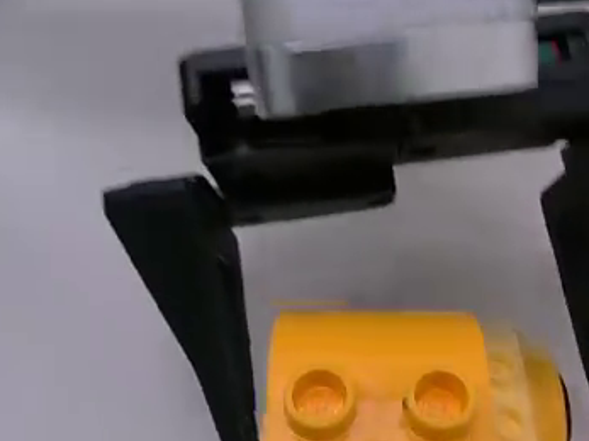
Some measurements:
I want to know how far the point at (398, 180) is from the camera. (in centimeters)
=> roughly 28.0 cm
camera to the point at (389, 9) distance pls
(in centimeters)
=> roughly 9.5 cm
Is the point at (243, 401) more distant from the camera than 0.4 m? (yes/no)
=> no
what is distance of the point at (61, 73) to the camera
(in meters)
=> roughly 0.348 m
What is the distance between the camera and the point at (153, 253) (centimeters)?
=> roughly 15.2 cm
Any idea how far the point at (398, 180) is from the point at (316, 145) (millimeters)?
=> roughly 108 mm
